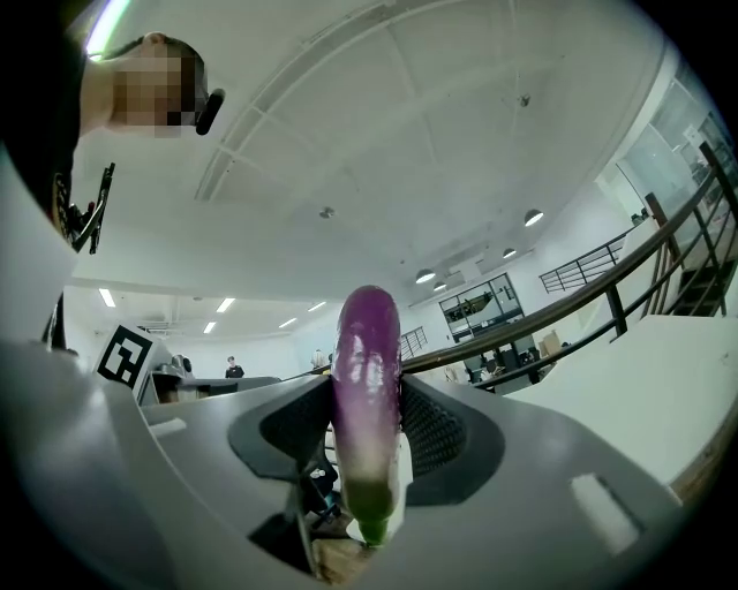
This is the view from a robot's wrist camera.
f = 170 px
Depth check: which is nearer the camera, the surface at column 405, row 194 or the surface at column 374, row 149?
The surface at column 374, row 149.

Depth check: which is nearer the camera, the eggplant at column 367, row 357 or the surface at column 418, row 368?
The eggplant at column 367, row 357.

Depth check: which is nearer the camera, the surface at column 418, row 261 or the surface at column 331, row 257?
The surface at column 331, row 257.

